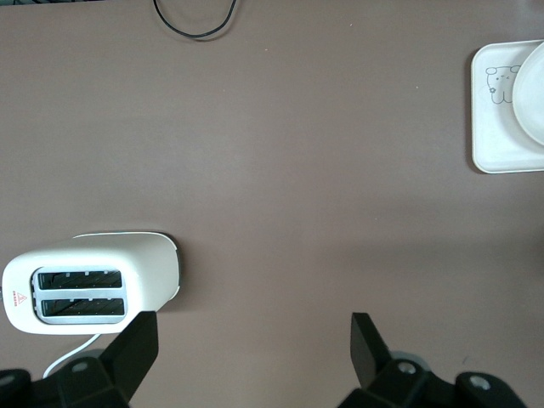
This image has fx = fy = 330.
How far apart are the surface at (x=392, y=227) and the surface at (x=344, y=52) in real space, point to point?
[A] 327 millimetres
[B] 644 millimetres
[A]
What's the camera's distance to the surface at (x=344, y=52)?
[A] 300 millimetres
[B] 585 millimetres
[B]
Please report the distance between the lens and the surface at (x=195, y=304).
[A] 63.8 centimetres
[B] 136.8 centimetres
[A]
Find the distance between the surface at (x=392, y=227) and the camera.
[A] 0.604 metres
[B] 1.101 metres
[A]
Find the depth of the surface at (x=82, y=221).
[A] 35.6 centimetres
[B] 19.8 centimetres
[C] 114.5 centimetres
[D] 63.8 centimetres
[D]
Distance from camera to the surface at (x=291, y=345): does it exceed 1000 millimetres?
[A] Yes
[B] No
[B]
